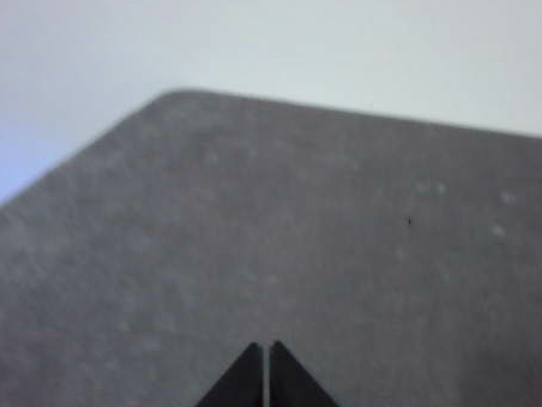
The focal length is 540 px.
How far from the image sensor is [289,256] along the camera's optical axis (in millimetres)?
437

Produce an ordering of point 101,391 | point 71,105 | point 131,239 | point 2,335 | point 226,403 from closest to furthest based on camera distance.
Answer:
point 226,403 < point 101,391 < point 2,335 < point 131,239 < point 71,105

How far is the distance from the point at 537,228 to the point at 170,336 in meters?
0.354

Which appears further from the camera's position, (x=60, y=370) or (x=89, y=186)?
(x=89, y=186)

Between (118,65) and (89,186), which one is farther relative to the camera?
(118,65)

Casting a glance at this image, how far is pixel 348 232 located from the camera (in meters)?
0.476

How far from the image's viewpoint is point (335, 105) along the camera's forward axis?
766mm

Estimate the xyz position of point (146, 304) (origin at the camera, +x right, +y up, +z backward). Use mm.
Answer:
(-86, -70, -374)

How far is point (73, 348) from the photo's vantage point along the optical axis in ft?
1.091

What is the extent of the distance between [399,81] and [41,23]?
0.513 metres

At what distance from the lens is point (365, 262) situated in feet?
1.435

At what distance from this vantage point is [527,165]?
2.080 feet

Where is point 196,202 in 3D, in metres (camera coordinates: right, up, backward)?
(-0.070, 0.001, -0.506)

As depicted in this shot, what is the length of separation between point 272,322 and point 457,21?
19.26 inches

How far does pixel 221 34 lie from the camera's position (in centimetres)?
75.2

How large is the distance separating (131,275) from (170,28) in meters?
0.467

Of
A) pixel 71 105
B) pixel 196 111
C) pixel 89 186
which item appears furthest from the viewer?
pixel 71 105

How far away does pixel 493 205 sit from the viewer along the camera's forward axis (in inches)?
21.23

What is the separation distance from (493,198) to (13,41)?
2.296 ft

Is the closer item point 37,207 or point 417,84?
point 37,207

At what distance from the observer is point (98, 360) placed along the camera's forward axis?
0.325 m

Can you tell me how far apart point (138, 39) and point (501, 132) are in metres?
0.513

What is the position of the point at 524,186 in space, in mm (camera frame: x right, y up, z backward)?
(270, 18, -582)
